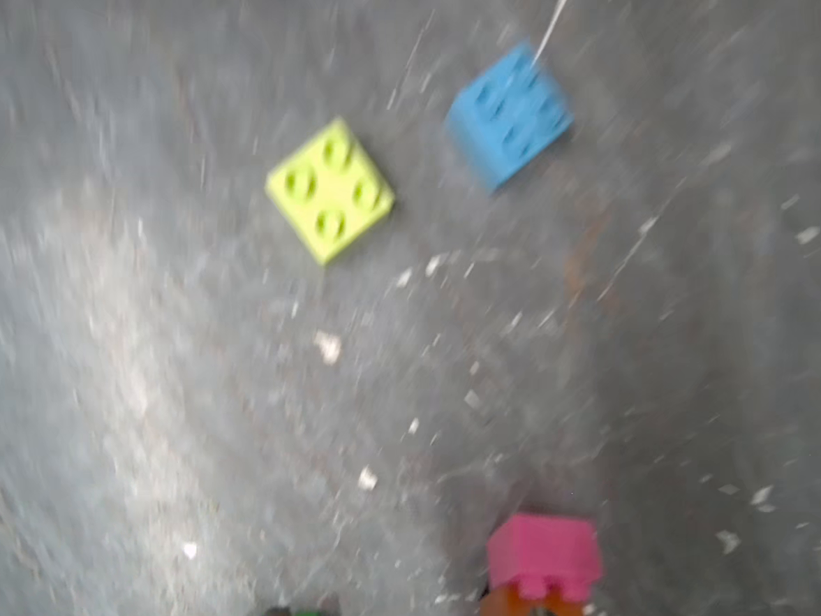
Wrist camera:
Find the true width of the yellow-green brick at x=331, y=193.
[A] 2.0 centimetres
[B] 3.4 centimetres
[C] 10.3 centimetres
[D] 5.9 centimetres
B
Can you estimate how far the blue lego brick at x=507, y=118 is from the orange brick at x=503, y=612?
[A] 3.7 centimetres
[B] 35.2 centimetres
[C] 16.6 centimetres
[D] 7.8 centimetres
C
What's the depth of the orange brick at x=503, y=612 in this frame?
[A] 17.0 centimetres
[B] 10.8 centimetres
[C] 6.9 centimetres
A
